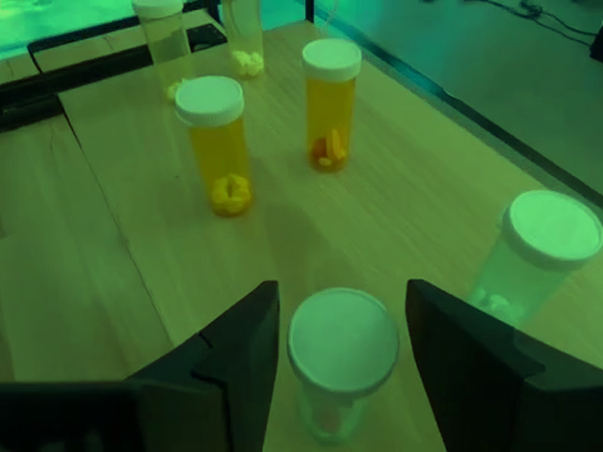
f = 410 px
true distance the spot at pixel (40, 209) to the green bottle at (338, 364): 41 centimetres
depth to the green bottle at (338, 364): 9 centimetres
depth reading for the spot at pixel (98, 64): 54 centimetres
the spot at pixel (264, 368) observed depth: 8 centimetres
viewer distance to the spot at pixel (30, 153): 45 centimetres
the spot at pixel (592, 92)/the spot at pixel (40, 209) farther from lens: the spot at pixel (592, 92)
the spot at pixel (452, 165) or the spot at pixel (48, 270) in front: the spot at pixel (452, 165)
